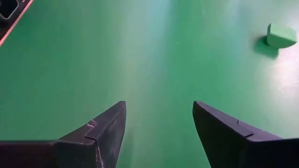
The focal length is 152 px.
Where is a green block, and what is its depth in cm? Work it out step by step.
Pixel: (281, 35)
Edge pixels: (278, 48), (284, 26)
Size in the image = √((284 − 278)² + (48 − 26)²) = 23 px
Real size ≈ 3.5 cm
Distance from the camera = focal length × real size ÷ size in the image = 152 × 3.5 ÷ 23 = 23.1 cm
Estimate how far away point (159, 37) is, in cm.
23.4
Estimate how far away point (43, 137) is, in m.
0.15
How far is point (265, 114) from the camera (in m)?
0.18
